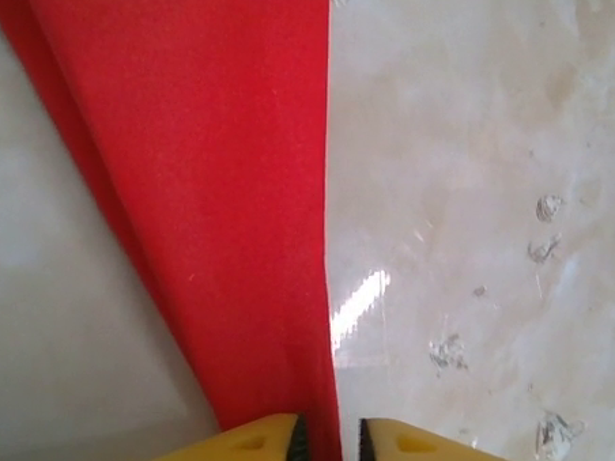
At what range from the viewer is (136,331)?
3.34 inches

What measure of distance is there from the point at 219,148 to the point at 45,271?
0.106 feet

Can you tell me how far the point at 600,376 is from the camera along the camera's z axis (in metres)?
0.136

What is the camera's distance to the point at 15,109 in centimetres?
7.9

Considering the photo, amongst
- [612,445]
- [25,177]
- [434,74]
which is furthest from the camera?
[612,445]

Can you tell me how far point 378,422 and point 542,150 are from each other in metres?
0.082

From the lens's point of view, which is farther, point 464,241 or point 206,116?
point 464,241

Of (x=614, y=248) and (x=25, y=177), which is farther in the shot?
(x=614, y=248)

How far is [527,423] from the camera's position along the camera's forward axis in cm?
12.3

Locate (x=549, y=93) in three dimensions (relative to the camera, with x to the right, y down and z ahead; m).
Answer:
(0.061, -0.035, 0.133)

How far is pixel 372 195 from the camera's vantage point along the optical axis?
10.7 cm

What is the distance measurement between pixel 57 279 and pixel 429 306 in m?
0.071

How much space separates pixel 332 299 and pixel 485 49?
0.070m

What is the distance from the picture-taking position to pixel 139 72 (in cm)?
8.3

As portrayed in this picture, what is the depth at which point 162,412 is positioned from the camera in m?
0.086

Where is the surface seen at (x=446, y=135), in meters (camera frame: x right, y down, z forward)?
(0.031, -0.021, 0.116)

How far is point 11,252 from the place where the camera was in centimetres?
7.8

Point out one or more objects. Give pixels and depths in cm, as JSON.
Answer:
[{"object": "red paper", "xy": [214, 121], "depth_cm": 8.8}]
